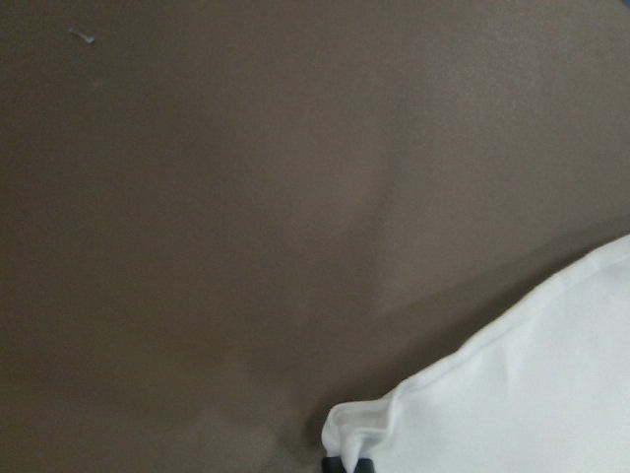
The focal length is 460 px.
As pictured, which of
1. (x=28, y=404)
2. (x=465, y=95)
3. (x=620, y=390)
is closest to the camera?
(x=28, y=404)

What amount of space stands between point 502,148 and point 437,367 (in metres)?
0.086

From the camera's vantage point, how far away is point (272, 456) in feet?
0.533

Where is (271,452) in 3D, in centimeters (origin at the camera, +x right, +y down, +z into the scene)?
(-1.6, 7.6, 16.2)

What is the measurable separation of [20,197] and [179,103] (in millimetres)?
57

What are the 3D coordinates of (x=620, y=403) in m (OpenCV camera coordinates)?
(0.128, 0.069, 0.192)

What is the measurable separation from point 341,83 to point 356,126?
0.052 ft

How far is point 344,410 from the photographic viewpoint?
0.163 m

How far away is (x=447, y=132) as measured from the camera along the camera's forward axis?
0.169 meters

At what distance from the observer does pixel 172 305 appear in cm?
15.2

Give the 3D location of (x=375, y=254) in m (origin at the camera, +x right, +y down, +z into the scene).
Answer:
(0.022, 0.006, 0.166)

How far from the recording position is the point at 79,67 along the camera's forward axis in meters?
0.142

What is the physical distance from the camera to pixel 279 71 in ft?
0.506

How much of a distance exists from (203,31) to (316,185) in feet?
0.204

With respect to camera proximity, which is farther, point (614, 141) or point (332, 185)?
point (614, 141)

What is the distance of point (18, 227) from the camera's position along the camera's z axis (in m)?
0.141

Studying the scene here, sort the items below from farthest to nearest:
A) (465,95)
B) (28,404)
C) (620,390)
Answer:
1. (620,390)
2. (465,95)
3. (28,404)

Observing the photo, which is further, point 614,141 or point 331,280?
point 614,141

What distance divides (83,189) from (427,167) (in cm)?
11.8

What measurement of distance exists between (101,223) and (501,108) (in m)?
0.147

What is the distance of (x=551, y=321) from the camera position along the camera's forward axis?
181mm

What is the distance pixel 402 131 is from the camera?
0.165m

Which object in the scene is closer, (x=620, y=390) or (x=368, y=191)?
(x=368, y=191)
